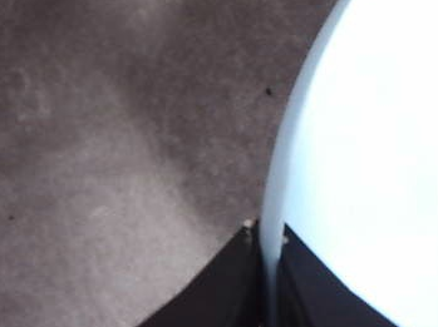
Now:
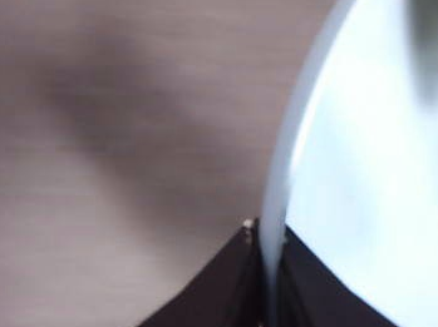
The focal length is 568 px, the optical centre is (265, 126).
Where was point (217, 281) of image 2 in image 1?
on the gripper
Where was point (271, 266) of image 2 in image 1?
on the gripper
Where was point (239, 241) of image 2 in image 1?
on the gripper
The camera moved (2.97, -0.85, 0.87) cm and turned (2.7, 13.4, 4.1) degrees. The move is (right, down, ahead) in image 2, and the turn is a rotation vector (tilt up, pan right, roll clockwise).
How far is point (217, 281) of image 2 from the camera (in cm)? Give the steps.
In image 1: it moves with the camera, so can't triangulate
Depth ≈ 10.0 cm
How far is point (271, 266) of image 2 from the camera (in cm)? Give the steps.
In image 1: it moves with the camera, so can't triangulate
Depth ≈ 11.3 cm
